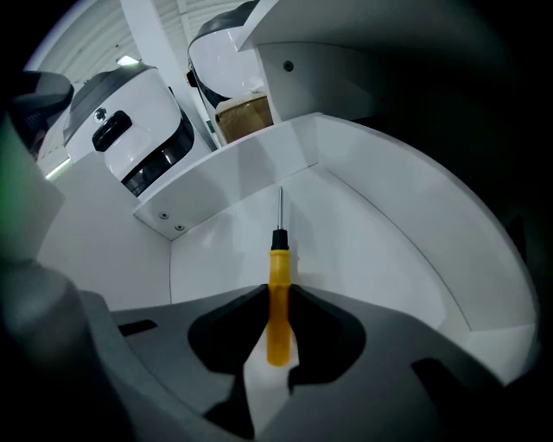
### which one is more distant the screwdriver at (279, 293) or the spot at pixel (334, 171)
The spot at pixel (334, 171).

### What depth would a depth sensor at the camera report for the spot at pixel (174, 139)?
0.39 m.

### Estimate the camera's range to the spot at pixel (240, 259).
0.15 m.

